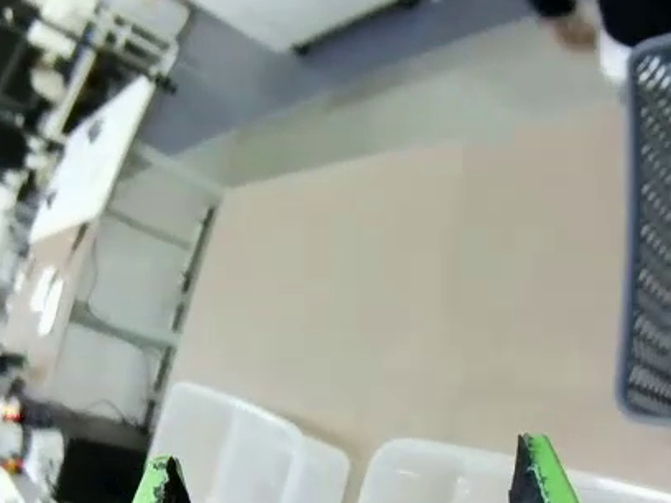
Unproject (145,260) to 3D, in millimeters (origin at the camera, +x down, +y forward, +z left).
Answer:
(36, 3153, 1034)

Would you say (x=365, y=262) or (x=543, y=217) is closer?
(x=543, y=217)

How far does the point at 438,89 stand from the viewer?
2312 mm

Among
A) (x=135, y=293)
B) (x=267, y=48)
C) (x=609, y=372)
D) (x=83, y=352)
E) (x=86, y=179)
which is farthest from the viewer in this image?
(x=267, y=48)

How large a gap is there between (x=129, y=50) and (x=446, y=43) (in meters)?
2.996

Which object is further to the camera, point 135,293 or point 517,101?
point 135,293

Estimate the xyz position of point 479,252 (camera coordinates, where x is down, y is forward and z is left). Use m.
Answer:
(-0.001, 0.645, -0.158)

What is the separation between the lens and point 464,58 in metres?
2.263

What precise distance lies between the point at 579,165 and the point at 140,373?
2.632m

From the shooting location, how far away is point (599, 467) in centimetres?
45.1

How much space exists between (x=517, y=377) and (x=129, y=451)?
5.671 ft

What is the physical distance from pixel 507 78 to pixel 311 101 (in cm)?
125.1

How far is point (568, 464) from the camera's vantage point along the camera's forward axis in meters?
0.474

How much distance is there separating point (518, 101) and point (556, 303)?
1581 mm

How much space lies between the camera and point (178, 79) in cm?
490.0

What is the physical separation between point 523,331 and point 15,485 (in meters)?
1.922

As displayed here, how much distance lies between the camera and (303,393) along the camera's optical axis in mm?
775

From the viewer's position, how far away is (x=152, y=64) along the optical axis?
14.786 ft

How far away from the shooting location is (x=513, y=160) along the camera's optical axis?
0.657 meters

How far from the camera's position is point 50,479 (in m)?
1.717

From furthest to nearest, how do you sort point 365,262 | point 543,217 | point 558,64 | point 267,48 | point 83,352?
1. point 267,48
2. point 83,352
3. point 558,64
4. point 365,262
5. point 543,217

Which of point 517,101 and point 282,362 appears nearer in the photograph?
point 282,362

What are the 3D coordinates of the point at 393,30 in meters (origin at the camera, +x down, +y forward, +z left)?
(-1.058, 2.716, -0.276)
